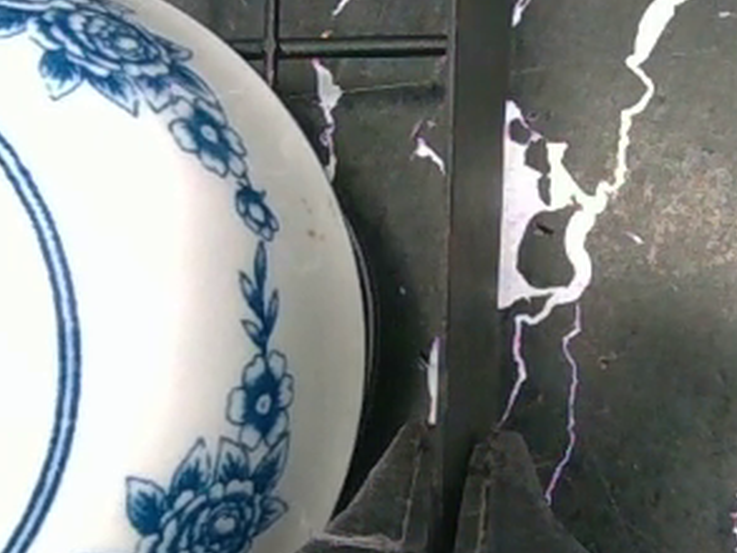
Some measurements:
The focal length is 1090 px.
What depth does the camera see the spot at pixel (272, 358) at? 13.7 centimetres
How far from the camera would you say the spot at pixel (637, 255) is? 17.4 centimetres
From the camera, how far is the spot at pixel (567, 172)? 17.8 centimetres
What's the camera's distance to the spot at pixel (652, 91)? 17.5 centimetres
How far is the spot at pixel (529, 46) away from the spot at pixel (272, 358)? 7.6 centimetres
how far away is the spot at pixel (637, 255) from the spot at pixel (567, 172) 1.8 centimetres
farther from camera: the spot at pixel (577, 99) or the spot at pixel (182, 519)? The spot at pixel (577, 99)
